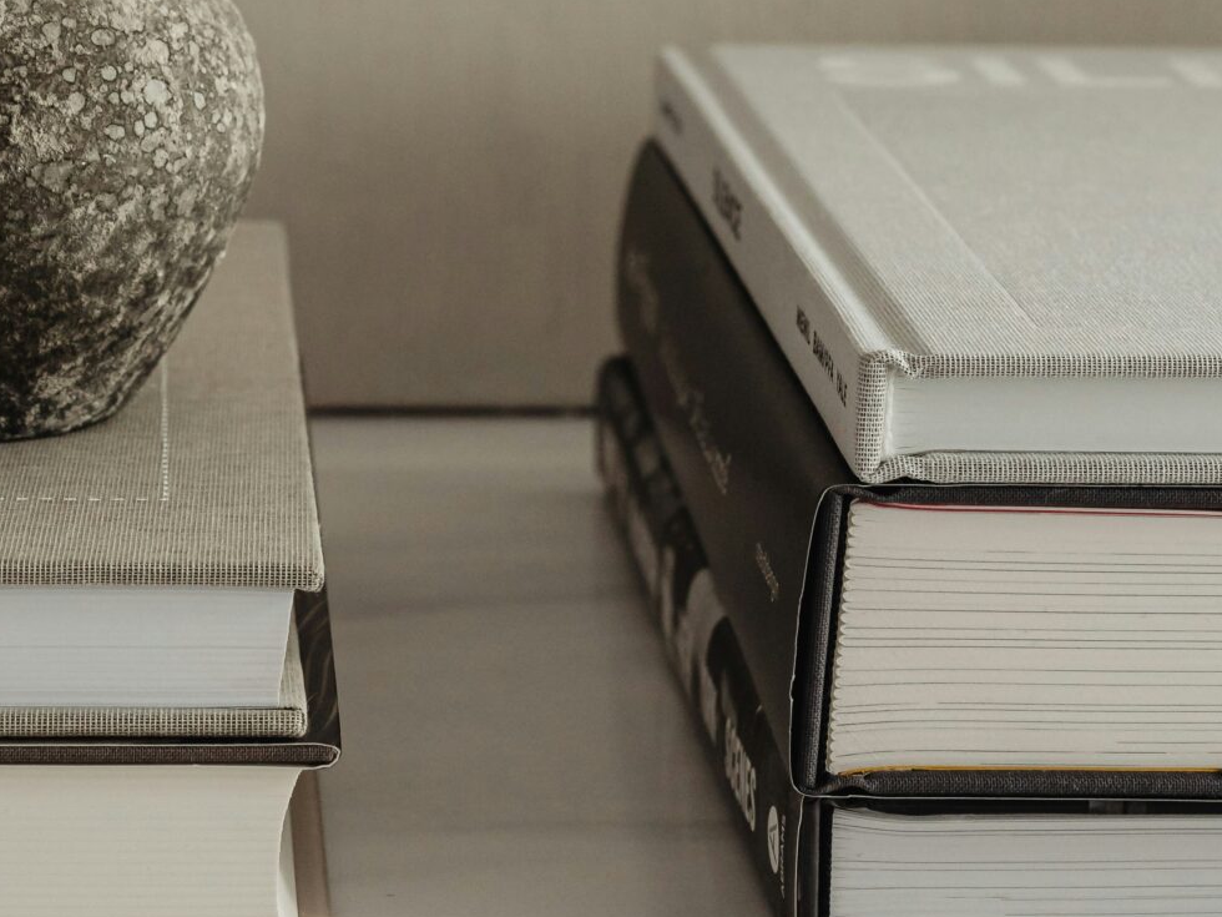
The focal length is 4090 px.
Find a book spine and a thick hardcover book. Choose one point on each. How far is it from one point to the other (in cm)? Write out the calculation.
Book spine: pixel (733, 452), depth ≈ 66.5 cm
Thick hardcover book: pixel (713, 665), depth ≈ 67.8 cm
Offset across the image ≈ 3.6 cm
Depth offset = 67.8 - 66.5 = 1.3 cm
Total distance = sqrt(offset across the image^2 + depth offset^2) = sqrt(3.6^2 + 1.3^2) = 3.8 cm
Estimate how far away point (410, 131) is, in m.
0.894
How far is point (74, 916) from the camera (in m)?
0.600
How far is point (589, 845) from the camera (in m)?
0.657
